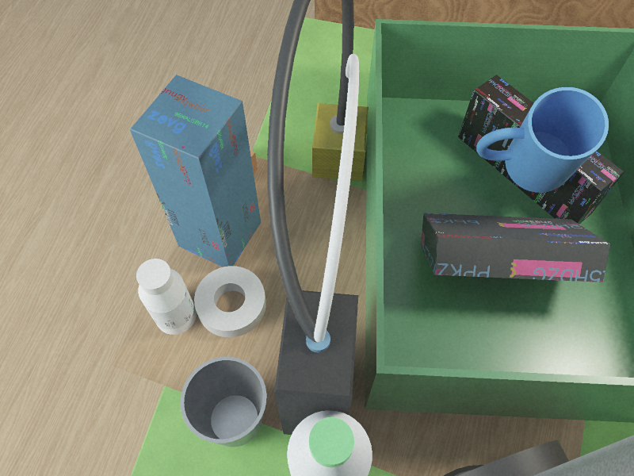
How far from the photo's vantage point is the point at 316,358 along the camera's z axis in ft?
1.404

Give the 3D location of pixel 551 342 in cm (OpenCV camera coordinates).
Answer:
(23.6, 10.5, 59.2)

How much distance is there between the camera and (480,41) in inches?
26.19

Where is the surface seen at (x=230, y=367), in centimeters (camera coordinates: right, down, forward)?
(-7.6, 11.4, 51.4)

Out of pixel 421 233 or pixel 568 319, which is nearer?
pixel 568 319

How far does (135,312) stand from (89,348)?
0.133m

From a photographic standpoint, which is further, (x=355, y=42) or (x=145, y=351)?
(x=355, y=42)

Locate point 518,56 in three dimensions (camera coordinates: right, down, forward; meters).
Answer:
(0.234, -0.210, 0.682)

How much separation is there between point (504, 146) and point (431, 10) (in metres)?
0.350

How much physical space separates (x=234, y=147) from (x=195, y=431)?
23.9 centimetres

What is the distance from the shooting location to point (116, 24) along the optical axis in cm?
194.3

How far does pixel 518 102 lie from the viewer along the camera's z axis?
2.098ft

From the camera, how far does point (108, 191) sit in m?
1.619

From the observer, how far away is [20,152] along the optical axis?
1.683 metres

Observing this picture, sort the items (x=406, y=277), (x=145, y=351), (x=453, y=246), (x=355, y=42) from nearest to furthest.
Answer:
1. (x=453, y=246)
2. (x=145, y=351)
3. (x=406, y=277)
4. (x=355, y=42)

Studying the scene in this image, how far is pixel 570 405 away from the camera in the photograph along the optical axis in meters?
0.514

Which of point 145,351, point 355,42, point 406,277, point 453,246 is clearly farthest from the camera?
point 355,42

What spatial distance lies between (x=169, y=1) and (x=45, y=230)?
925 millimetres

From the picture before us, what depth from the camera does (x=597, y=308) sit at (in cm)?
61.0

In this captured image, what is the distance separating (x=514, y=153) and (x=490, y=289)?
0.146 meters

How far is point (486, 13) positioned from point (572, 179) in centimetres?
39.5

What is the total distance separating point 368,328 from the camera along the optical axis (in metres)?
0.554
